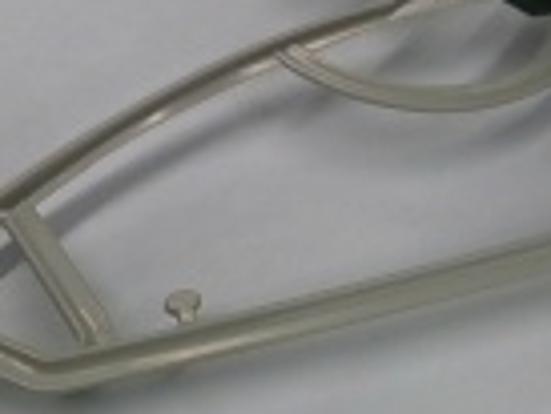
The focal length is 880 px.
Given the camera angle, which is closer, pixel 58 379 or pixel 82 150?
pixel 58 379

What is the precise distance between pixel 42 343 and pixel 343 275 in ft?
0.298

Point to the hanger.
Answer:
(154, 106)

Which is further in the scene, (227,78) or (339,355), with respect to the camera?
(227,78)

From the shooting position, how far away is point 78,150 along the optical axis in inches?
11.02

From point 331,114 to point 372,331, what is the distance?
0.260 feet

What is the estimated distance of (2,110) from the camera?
290 millimetres

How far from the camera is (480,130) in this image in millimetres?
307

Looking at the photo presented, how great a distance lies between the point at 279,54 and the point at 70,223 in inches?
3.78

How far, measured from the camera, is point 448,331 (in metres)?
0.265

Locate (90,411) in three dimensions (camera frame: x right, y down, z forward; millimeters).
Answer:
(-51, 55, 238)

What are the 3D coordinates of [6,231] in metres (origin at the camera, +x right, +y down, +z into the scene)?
(-0.084, 0.008, 0.265)

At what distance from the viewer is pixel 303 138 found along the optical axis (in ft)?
0.974

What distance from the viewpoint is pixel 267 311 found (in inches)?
10.15

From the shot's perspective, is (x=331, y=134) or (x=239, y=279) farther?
(x=331, y=134)

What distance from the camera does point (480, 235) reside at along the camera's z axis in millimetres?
284

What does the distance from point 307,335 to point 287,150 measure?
0.065m

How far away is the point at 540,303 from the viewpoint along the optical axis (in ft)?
0.897
